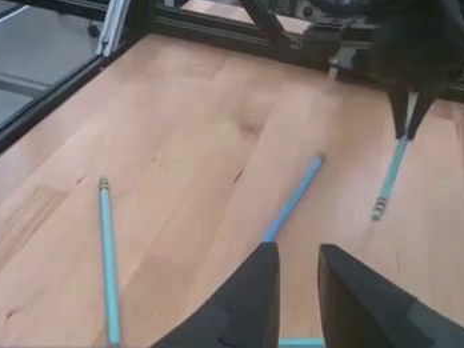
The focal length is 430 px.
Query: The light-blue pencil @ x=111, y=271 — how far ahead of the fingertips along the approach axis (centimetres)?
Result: 19.5
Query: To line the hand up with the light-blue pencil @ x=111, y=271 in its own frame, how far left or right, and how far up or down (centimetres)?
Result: left 12.3 / down 11.2
